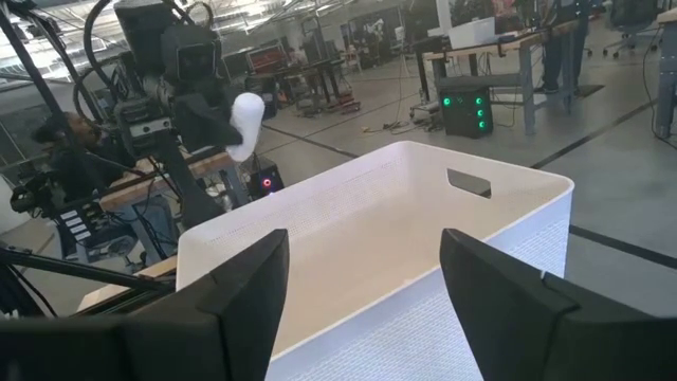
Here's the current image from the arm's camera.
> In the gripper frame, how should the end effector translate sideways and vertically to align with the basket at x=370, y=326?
0.5 in to the right, 4.9 in down.
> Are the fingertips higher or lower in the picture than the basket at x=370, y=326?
Higher.
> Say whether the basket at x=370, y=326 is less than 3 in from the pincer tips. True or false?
False.
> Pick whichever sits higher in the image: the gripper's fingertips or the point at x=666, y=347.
The gripper's fingertips.
